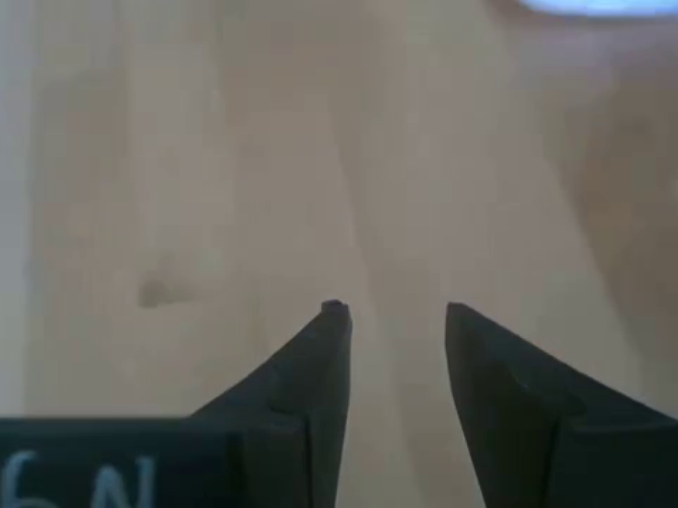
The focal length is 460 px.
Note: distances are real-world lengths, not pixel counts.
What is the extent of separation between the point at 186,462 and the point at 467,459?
154 mm

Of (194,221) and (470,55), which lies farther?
(470,55)

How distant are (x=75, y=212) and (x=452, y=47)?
196 mm

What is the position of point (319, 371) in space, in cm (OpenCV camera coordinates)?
(-0.3, 1.8, 7.2)

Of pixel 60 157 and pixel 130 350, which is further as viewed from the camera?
pixel 60 157

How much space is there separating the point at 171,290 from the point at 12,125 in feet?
0.407

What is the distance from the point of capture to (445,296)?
18.6cm

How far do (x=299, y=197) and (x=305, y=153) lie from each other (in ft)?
0.074

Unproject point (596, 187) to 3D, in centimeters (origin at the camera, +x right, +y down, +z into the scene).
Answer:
(11.4, -2.9, 19.8)

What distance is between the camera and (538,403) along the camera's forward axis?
6.2 cm

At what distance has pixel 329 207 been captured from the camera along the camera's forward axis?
8.01 inches

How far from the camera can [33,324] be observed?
19.5 cm

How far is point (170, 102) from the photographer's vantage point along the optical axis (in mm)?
229

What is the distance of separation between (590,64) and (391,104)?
10.1 cm

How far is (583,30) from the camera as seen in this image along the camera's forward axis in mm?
227

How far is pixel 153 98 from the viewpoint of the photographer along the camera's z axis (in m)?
0.230

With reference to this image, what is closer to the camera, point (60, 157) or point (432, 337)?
point (432, 337)

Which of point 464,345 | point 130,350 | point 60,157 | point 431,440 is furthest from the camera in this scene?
point 60,157

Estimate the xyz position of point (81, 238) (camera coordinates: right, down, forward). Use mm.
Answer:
(-113, -7, 207)

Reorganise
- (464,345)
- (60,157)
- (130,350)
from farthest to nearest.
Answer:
(60,157) → (130,350) → (464,345)

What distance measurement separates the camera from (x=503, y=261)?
0.189 metres

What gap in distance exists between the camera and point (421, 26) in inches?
9.24

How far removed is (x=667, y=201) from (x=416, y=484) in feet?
0.520
